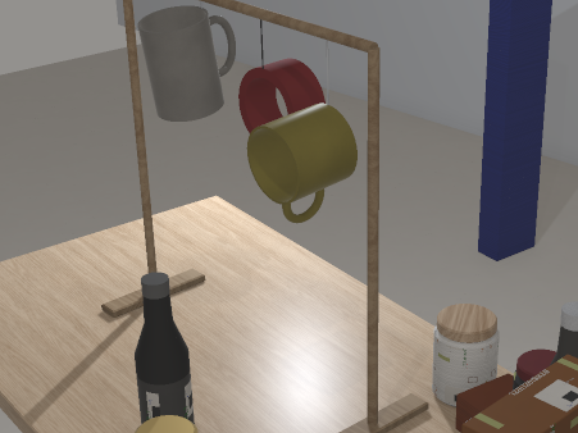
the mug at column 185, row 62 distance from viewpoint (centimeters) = 137
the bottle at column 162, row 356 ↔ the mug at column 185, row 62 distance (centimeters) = 34
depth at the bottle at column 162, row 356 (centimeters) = 129
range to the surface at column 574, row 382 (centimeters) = 112
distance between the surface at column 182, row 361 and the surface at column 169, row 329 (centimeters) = 4
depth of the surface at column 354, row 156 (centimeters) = 127
